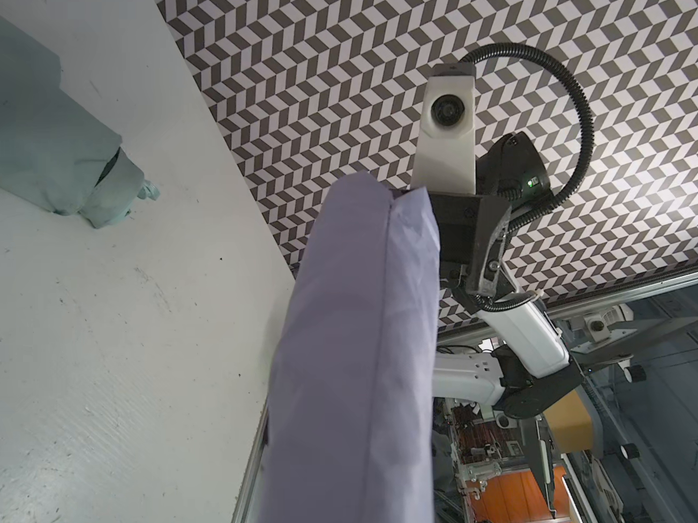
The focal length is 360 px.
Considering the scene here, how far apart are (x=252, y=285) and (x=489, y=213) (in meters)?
0.411

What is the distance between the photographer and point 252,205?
643 mm

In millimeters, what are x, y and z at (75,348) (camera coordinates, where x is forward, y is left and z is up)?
(267, 212, -64)

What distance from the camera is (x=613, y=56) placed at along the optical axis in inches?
23.36

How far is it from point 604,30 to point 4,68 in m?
0.734

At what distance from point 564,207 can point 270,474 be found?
2.616 feet

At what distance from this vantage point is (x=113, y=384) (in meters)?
0.289

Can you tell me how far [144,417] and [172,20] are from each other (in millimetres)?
575

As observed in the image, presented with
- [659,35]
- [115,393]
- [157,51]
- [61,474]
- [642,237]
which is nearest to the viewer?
[61,474]

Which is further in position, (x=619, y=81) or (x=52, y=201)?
(x=619, y=81)

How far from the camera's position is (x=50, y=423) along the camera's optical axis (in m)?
0.235

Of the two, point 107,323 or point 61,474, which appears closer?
point 61,474

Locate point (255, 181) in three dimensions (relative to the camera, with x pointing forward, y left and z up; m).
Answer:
(0.722, 0.187, 0.148)

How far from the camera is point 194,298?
1.377 ft

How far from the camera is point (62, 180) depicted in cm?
25.5

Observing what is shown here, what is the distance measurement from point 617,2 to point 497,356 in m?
0.521

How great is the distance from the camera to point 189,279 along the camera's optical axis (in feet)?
1.383

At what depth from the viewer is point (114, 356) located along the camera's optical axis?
297 millimetres

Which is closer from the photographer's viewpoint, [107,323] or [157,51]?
[107,323]

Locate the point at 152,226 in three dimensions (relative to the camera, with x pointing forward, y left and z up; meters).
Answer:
(0.384, 0.214, 0.035)

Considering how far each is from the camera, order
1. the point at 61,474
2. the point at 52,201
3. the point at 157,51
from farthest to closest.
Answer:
the point at 157,51, the point at 52,201, the point at 61,474

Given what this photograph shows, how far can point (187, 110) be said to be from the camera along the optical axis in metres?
0.519

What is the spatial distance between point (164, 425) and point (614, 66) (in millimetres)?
786
